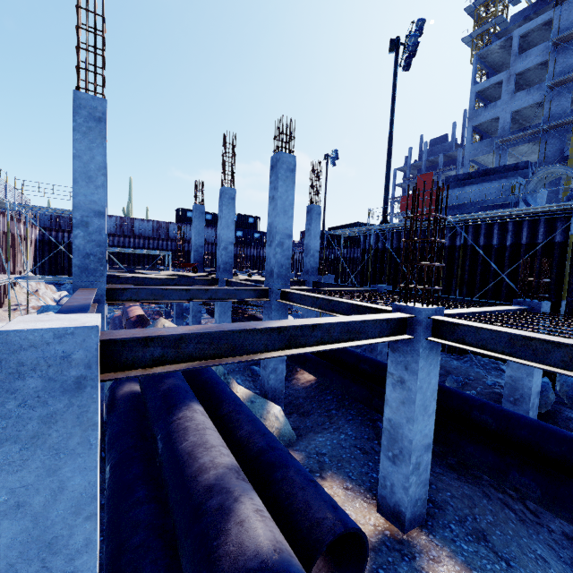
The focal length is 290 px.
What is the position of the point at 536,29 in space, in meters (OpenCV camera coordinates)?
(27.02, -27.70, 30.94)

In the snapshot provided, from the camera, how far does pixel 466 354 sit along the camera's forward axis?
42.6 feet

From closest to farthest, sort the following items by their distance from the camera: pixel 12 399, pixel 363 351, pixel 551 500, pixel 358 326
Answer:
pixel 12 399
pixel 358 326
pixel 551 500
pixel 363 351

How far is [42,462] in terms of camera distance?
2203mm

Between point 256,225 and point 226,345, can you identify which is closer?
point 226,345

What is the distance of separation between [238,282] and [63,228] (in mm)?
30262

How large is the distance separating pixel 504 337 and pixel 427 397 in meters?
1.67

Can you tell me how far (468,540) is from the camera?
197 inches

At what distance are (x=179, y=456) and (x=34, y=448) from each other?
2171 millimetres

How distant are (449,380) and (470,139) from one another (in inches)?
1446

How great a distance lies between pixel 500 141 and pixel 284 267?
3595 centimetres

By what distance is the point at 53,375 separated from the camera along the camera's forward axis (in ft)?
7.20

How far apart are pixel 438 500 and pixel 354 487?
5.44ft

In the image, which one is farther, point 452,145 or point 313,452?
point 452,145

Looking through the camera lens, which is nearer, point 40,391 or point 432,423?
point 40,391

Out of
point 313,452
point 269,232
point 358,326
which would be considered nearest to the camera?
point 358,326

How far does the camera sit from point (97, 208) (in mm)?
6355

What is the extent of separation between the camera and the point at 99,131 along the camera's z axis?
6.27m

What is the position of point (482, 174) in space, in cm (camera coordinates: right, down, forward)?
(1105, -635, 1619)

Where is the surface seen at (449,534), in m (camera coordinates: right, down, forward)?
(2.87, 4.35, 5.04)

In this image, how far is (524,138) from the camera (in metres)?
30.5

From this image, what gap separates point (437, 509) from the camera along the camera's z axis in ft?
18.2

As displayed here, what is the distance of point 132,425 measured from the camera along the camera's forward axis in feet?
18.7
